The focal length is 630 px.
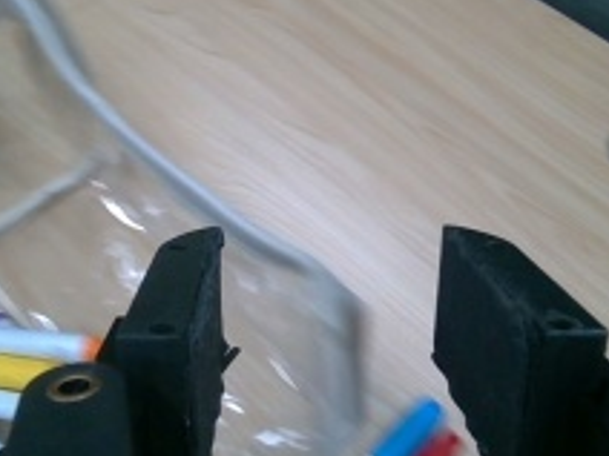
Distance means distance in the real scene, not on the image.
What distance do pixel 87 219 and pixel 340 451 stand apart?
21.1 cm

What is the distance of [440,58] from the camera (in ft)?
1.61

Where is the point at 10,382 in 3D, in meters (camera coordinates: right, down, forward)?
(-0.150, 0.079, 0.310)

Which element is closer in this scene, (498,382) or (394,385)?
(498,382)

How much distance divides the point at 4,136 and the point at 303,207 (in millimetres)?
216

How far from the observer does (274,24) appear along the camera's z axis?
50.0 centimetres

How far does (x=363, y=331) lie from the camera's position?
0.37 m

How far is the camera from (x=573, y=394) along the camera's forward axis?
73 millimetres

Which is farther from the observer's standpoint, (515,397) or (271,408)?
(271,408)

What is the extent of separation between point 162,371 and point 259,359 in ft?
0.95

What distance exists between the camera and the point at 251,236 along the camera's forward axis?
39.6 centimetres

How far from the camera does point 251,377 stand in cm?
34.9

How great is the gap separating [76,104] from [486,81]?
30.7cm

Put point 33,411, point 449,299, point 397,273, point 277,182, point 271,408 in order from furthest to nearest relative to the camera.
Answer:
1. point 277,182
2. point 397,273
3. point 271,408
4. point 449,299
5. point 33,411

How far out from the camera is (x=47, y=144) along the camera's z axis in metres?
0.43

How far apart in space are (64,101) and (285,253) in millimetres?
202

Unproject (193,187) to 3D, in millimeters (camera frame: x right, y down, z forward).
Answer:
(-74, -27, 413)

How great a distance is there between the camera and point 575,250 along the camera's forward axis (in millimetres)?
408

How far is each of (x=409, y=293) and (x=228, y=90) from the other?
201mm

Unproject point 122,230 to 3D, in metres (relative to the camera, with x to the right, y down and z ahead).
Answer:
(-0.116, 0.002, 0.392)

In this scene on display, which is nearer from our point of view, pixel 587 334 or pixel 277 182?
pixel 587 334

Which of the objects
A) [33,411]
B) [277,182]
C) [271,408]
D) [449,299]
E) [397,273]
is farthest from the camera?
[277,182]

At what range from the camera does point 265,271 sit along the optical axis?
1.265 feet
